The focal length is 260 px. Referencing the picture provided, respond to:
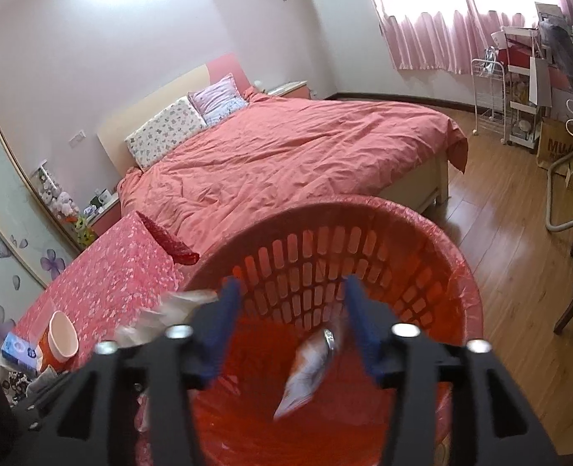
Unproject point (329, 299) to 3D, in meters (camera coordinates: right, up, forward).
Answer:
(0.062, -0.097, 0.364)

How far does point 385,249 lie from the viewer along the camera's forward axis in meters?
0.251

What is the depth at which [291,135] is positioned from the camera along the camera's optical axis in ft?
3.752

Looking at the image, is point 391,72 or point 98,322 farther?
point 391,72

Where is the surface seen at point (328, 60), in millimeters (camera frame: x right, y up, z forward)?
(486, 2009, 2500)

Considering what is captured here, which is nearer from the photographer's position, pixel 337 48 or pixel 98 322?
pixel 98 322

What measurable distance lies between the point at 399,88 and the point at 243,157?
188.8 cm

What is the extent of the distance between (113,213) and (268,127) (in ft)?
4.815

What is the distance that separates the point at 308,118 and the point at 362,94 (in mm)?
1717

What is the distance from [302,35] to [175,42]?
141.0cm

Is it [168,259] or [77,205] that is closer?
[168,259]

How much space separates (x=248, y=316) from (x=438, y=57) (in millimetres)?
2248

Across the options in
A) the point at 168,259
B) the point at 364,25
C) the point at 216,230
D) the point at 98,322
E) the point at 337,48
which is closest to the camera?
the point at 98,322

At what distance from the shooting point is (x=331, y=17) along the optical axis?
1.997 metres

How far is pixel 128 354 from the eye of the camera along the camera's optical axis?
6.7cm

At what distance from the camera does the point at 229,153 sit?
1325 millimetres

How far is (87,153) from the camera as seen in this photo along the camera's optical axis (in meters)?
1.754

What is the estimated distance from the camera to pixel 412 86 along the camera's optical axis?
191.6cm

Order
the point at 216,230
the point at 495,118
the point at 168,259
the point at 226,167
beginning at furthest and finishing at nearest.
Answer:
1. the point at 495,118
2. the point at 226,167
3. the point at 216,230
4. the point at 168,259

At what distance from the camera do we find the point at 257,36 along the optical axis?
2076mm

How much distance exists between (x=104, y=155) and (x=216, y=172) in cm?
156.9

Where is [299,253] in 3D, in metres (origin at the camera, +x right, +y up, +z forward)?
(0.016, -0.025, 0.312)

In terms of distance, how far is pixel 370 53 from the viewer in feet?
6.605
